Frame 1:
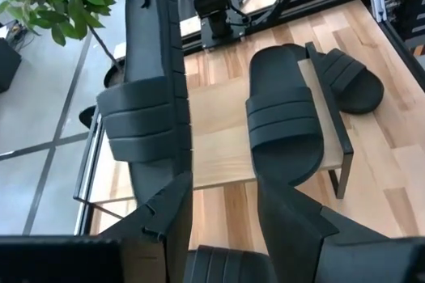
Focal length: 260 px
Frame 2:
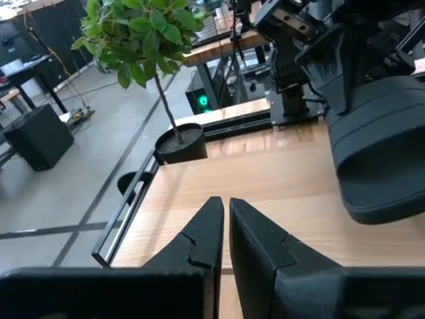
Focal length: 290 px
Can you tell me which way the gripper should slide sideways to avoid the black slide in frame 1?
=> left
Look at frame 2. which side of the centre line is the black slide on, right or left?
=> right
